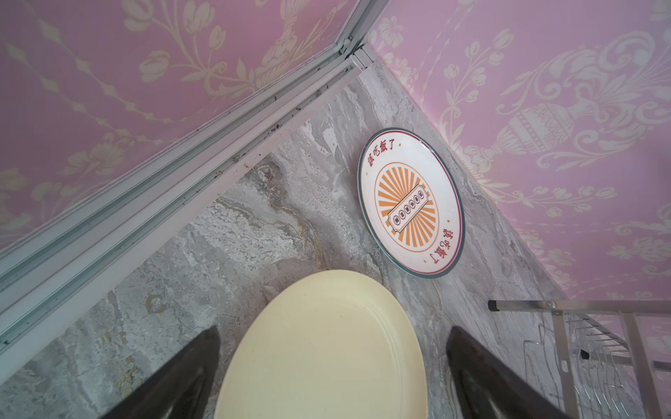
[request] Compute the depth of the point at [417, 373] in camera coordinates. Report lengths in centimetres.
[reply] 24.6 cm
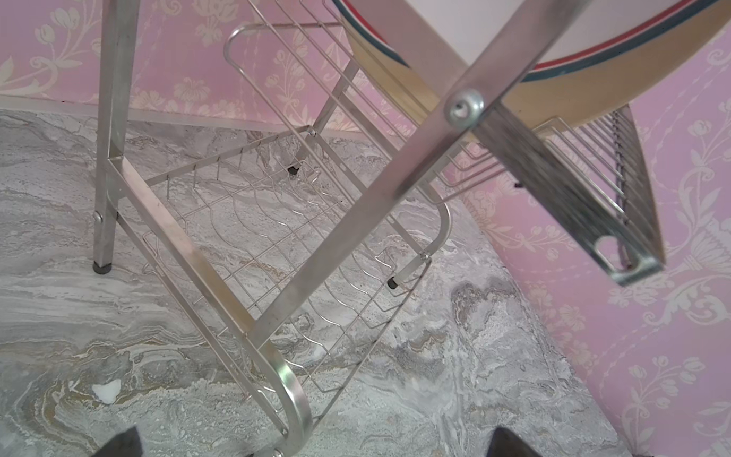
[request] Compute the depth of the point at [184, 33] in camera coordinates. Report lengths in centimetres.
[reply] 43.3 cm
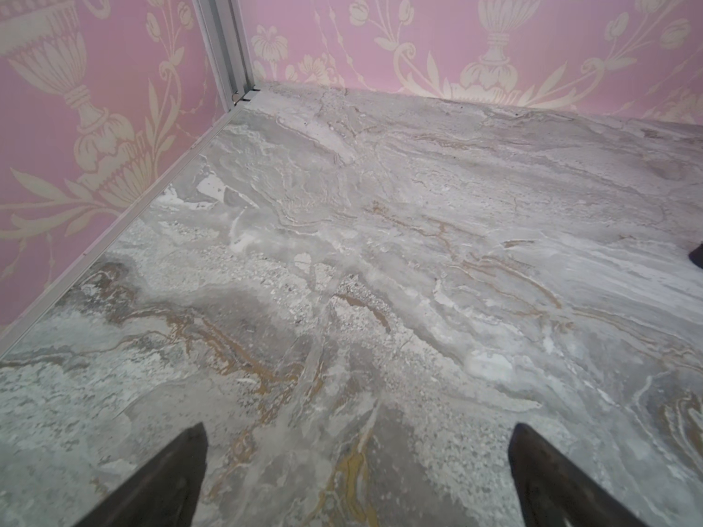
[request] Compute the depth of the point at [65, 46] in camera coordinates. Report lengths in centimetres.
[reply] 24.1 cm
